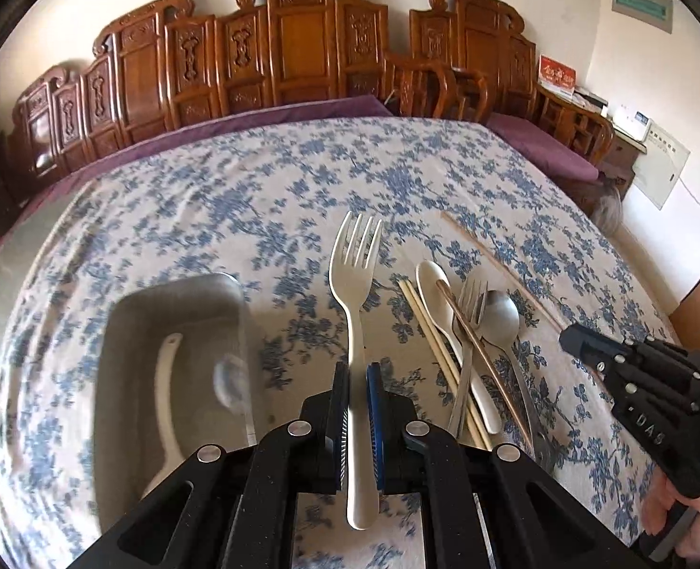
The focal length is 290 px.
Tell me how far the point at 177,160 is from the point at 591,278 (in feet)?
2.312

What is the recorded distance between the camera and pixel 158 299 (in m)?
0.201

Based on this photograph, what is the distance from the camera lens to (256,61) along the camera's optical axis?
0.874 meters

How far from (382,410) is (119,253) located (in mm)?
387

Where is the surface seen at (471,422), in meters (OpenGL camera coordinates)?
(0.087, -0.098, -0.180)

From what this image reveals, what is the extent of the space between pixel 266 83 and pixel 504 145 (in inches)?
36.87

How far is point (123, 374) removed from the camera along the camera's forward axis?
173mm

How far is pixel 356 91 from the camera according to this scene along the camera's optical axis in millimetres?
1034

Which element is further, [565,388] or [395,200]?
[395,200]

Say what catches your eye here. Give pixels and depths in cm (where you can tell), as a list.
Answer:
- metal spoon (500,313): 23.3 cm
- grey metal tray (120,318): 18.3 cm
- pale fork (355,279)
- metal fork (473,299): 25.5 cm
- white spoon (166,389): 17.1 cm

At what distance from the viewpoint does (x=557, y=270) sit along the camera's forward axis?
11.24 inches

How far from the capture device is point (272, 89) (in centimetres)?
96.3

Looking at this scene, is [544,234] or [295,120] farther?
[295,120]

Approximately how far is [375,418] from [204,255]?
272mm

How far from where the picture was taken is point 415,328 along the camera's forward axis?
0.236m

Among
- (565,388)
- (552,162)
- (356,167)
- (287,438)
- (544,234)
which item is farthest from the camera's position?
(552,162)

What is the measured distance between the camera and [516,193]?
1.283ft

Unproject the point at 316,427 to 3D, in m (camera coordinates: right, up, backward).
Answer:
(-0.011, -0.044, -0.082)
